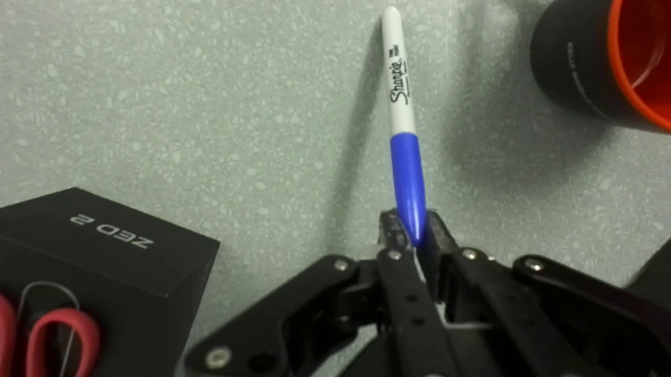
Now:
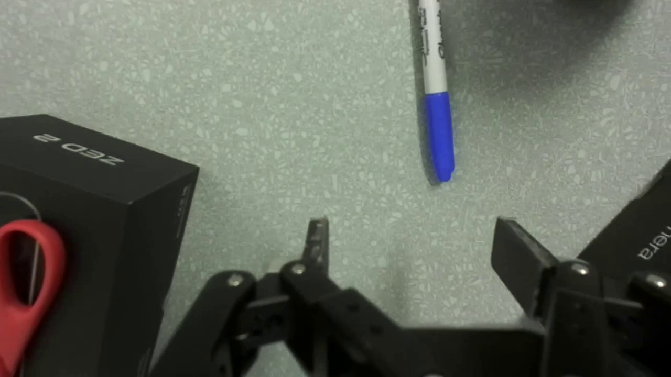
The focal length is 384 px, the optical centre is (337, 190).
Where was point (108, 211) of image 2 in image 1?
[145, 303]
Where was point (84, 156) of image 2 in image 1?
[117, 240]
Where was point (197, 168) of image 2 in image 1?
[218, 243]
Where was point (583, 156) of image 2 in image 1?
[577, 246]
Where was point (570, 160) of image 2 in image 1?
[565, 250]
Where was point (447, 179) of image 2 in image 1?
hidden
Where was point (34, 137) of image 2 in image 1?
[71, 219]
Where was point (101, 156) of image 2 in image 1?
[133, 238]
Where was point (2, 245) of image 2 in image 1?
[40, 333]
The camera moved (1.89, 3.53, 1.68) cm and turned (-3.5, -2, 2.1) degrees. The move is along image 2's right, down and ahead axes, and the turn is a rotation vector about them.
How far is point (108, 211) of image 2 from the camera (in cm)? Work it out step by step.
Same point in image 1: (145, 303)
Lens distortion: small
With the camera's turn undone = (145, 303) rotated by (3.5, 2, -2.1) degrees = (168, 283)
Parallax in y = 283 − 211 = 72 px
Pixels from centre = 283 − 190 = 93 px
Depth = (focal length × move down − pixels from centre × move ahead) / parallax = (384 × 3.53 − 93 × 1.68) / 72 = (1355.52 − 156.24) / 72 = 1199.28 / 72 = 16.7 cm
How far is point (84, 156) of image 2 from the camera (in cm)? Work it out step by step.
Same point in image 1: (117, 240)
Lens distortion: small
With the camera's turn undone = (117, 240) rotated by (3.5, 2, -2.1) degrees = (137, 223)
Parallax in y = 223 − 156 = 67 px
Pixels from centre = 223 − 190 = 33 px
Depth = (focal length × move down − pixels from centre × move ahead) / parallax = (384 × 3.53 − 33 × 1.68) / 67 = (1355.52 − 55.44) / 67 = 1300.08 / 67 = 19.4 cm
